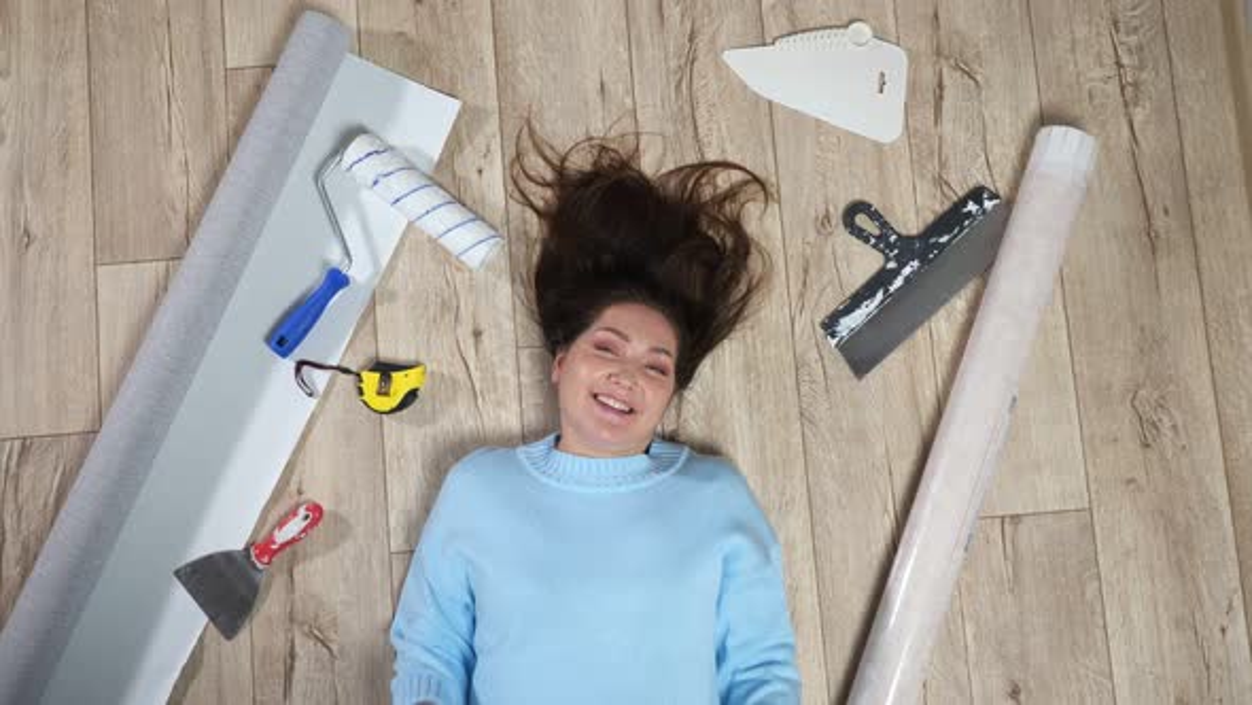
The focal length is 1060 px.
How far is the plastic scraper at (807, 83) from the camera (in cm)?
151.7
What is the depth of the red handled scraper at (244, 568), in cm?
139.6
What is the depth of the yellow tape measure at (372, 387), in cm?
140.9
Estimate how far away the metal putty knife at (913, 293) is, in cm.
148.5
